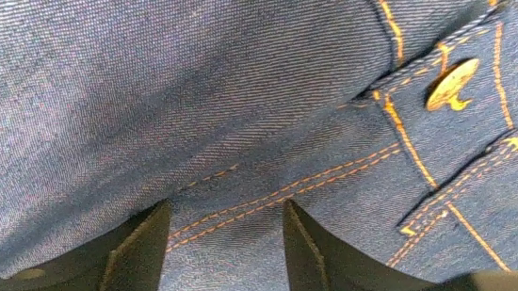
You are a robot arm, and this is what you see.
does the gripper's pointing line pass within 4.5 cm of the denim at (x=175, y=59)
No
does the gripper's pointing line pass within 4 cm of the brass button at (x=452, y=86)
No
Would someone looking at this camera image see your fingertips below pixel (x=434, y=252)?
No
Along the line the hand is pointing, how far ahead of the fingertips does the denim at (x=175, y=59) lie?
Approximately 1.6 cm
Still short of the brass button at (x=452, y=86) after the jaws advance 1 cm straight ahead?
Yes
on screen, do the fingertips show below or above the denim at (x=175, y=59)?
Below
